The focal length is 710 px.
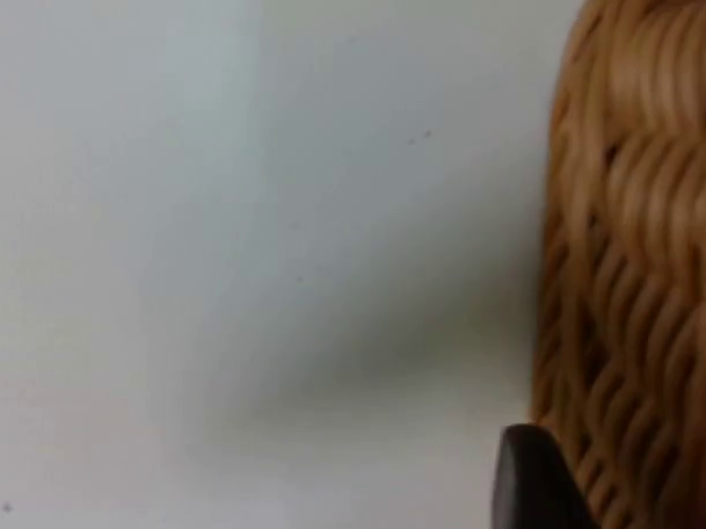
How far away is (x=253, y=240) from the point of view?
0.378 feet

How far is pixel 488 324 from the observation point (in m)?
0.146

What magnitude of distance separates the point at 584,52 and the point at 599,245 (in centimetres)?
3.4

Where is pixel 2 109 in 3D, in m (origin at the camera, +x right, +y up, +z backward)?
(-0.045, 0.020, -0.092)

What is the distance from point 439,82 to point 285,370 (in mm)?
57

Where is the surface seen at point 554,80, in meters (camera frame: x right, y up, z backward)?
(0.037, 0.034, -0.132)

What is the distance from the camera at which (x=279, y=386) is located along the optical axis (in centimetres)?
12.8

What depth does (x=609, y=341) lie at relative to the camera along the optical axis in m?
0.123

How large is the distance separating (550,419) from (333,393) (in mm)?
43

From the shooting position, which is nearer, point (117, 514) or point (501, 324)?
point (117, 514)

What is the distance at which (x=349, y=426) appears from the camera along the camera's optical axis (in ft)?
0.456

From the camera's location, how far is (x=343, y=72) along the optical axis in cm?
11.2

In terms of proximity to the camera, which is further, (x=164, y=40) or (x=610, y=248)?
(x=610, y=248)

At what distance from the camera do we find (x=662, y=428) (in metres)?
0.114

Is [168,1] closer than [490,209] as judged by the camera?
Yes

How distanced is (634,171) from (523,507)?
0.196 feet

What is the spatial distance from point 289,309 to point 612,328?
0.056m

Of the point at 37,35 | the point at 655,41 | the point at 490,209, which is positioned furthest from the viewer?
the point at 490,209

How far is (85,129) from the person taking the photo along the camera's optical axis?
0.321ft

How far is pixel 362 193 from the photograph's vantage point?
0.122m

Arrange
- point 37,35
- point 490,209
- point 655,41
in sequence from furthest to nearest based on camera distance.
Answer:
point 490,209 > point 655,41 > point 37,35

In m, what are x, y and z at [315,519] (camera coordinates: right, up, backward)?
(-0.007, -0.051, -0.144)

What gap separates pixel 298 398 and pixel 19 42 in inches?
2.89
